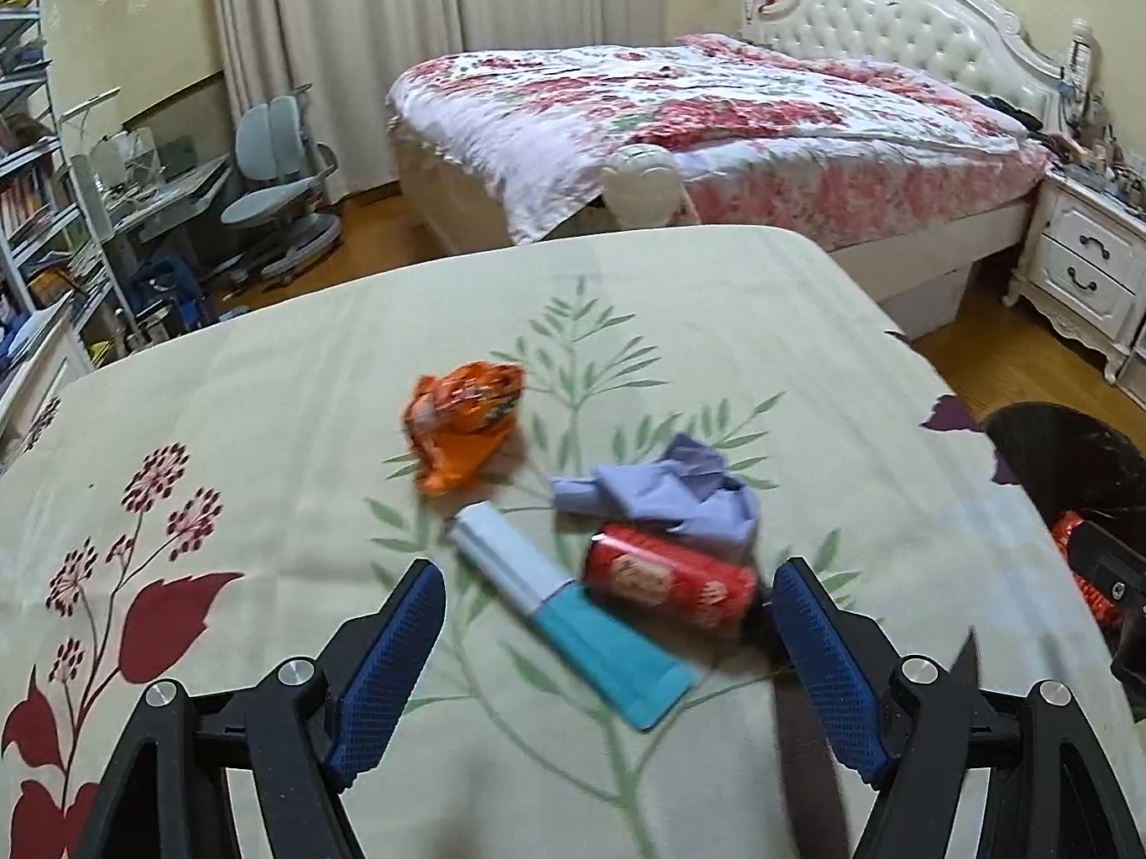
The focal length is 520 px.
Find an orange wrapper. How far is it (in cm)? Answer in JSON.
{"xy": [457, 416], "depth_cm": 17.5}
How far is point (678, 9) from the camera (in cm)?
241.9
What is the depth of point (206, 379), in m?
0.270
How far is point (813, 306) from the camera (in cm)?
28.4
